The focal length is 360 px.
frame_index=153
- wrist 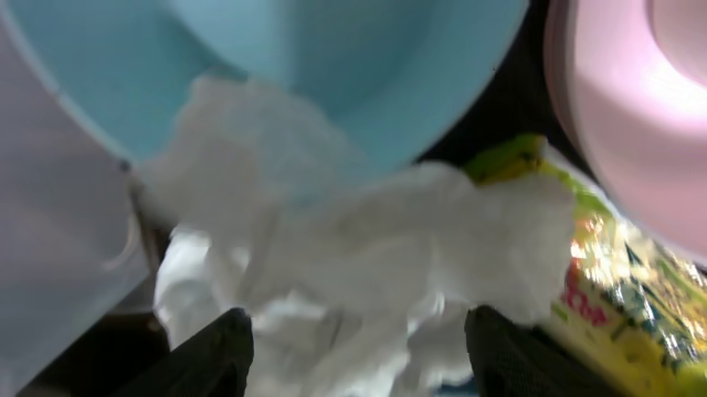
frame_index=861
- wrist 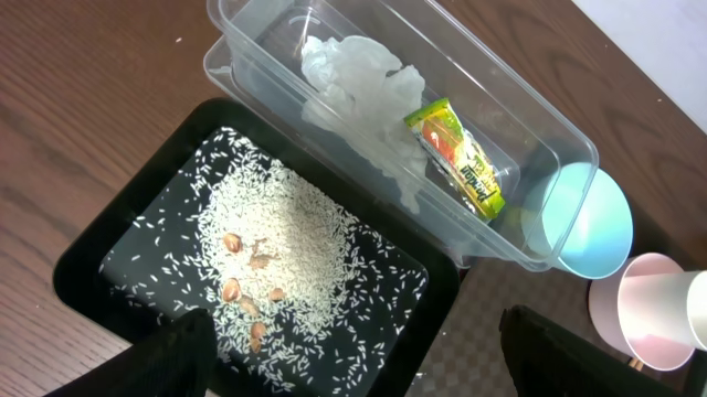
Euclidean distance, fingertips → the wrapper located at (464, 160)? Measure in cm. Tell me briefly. About 30.1 cm from the wrapper located at (464, 160).
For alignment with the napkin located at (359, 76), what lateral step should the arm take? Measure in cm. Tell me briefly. From here, 0.3 cm to the right.
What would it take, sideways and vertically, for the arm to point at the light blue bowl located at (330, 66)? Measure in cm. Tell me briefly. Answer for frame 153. Adjust 0.8 cm to the left and 5.9 cm up.
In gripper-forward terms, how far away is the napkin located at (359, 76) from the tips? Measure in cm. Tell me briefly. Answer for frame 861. Around 28.2 cm to go.
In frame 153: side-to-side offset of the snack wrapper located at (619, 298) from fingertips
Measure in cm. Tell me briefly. I'd say 9.6 cm to the right.
